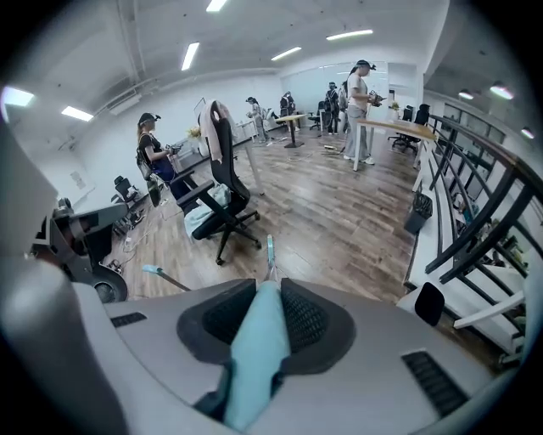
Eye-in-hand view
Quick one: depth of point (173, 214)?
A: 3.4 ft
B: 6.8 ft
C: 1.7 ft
B
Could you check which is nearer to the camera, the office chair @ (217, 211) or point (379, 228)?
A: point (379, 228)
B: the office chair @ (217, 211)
B
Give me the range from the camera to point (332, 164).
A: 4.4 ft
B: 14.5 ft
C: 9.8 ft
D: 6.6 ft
D
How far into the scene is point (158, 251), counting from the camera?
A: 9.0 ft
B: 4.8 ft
B
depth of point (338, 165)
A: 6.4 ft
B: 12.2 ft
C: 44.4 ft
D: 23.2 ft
A
